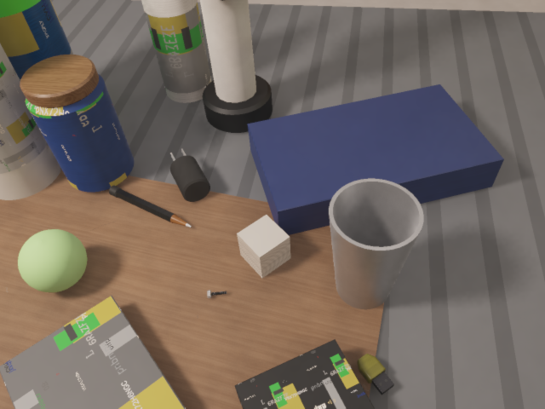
**Question:** Which is at less depth: the box @ (370, 146) or the plug @ (375, 373)?
**Answer:** the plug

**Question:** Which is at less depth: pixel (182, 406) or the cup @ (375, 226)?
**Answer:** pixel (182, 406)

**Question:** Which is at less depth: pixel (143, 129) or pixel (514, 221)?
**Answer:** pixel (514, 221)

**Question:** Which is at less depth: pixel (456, 68) or pixel (69, 76)?
**Answer:** pixel (69, 76)

**Question:** Say the depth of pixel (476, 136).
**Answer:** 48.0 cm

**Question:** Checking: how far is pixel (60, 182) from my camera right now?
**Answer:** 52.8 cm

**Question:** Based on this photo, what's the distance between the box @ (370, 146) and pixel (60, 182)?
**Answer:** 34.5 cm

